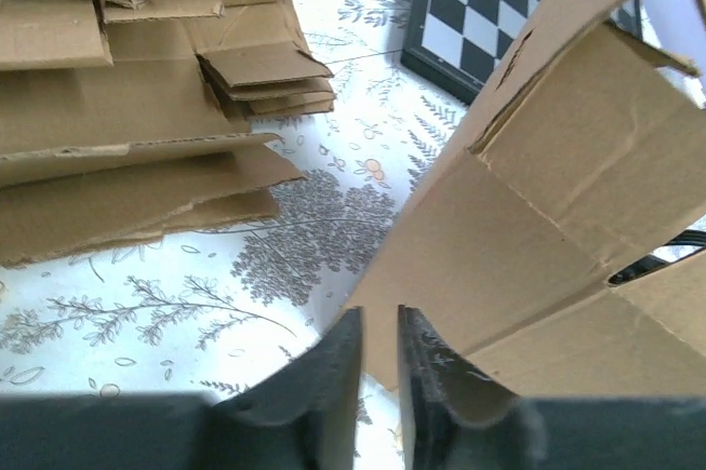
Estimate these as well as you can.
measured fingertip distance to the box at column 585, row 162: 7.9 cm
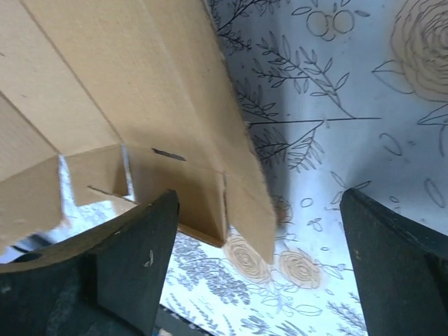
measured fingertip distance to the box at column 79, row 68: 12.9 cm
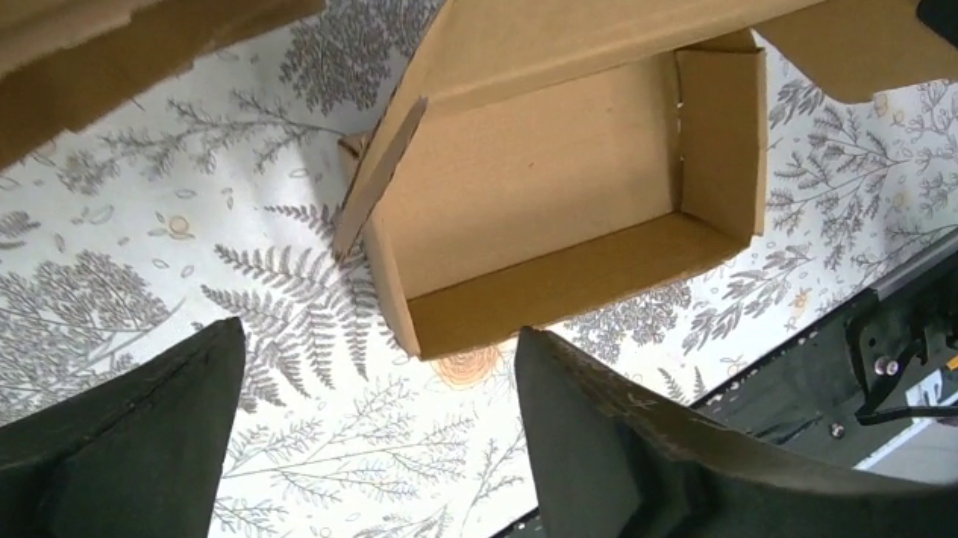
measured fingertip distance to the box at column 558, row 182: 21.5 cm
